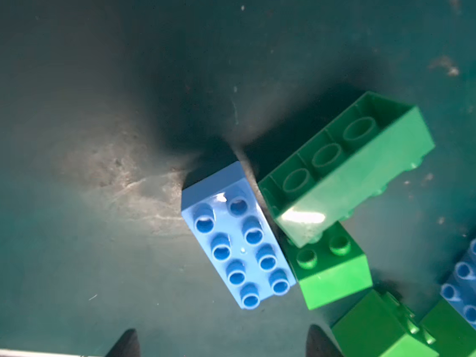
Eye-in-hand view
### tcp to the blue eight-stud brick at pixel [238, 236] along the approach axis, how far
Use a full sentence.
The axial distance from the jaws to the blue eight-stud brick at pixel [238, 236] is 4.3 centimetres.

